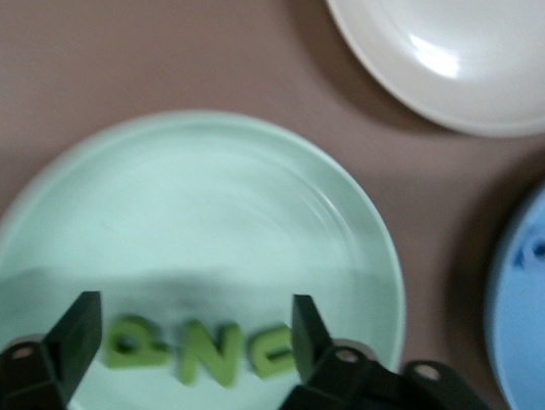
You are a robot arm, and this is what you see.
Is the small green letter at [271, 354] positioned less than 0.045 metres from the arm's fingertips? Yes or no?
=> no
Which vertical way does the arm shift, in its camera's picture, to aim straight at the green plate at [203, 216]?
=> I'd say up.
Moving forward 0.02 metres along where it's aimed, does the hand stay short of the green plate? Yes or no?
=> yes
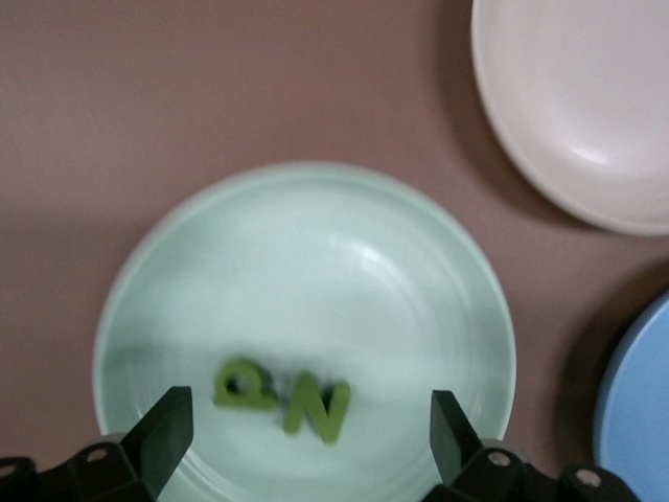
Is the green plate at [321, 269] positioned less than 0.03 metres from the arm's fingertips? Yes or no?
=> no
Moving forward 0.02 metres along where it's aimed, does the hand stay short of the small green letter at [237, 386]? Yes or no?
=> yes
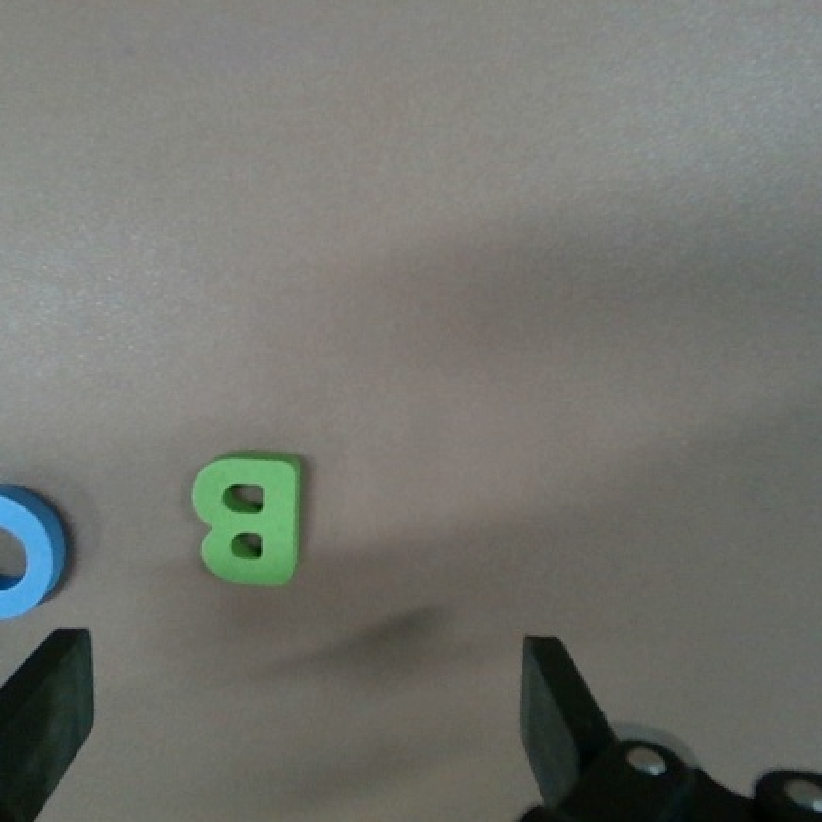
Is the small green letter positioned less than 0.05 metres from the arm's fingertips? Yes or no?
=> yes
